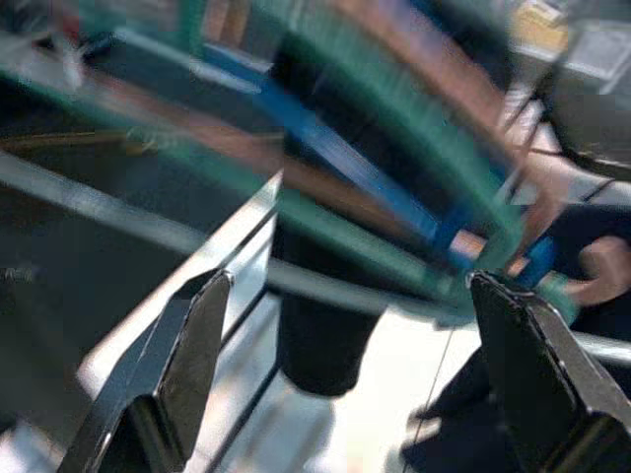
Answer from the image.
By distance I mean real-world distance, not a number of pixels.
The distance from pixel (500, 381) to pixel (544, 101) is 1059 millimeters.
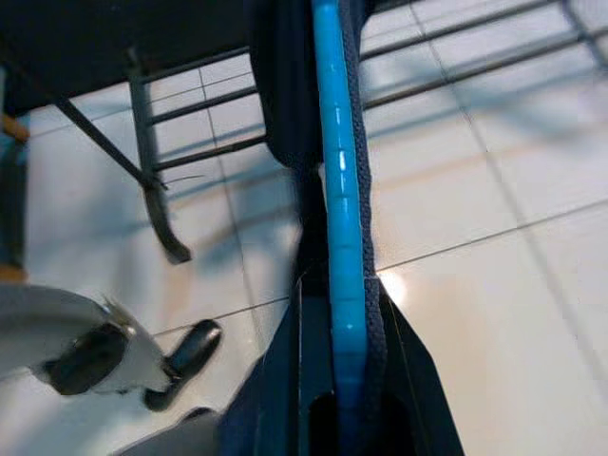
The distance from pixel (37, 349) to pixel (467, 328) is 626 millimeters.
